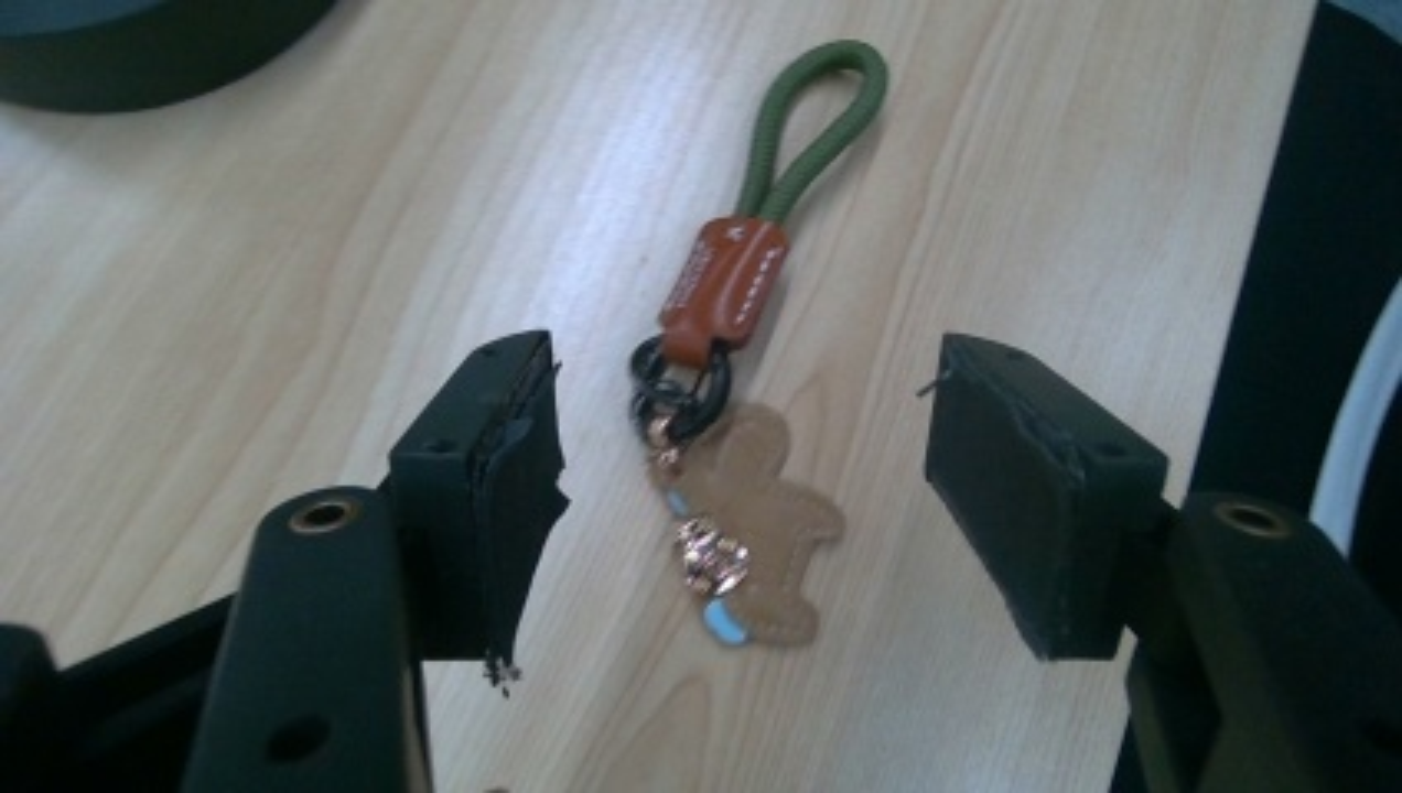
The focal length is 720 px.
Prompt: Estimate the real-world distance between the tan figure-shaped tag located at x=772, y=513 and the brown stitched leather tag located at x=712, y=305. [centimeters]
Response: Approximately 5.3cm

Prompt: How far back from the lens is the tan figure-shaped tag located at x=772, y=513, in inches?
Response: Approximately 6.9in

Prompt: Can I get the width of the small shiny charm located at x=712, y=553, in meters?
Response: Approximately 0.020m

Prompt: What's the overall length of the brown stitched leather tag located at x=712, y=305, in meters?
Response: Approximately 0.040m

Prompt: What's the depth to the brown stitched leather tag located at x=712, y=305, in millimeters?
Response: Approximately 173mm

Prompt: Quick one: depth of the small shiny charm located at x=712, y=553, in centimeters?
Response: Approximately 17.4cm

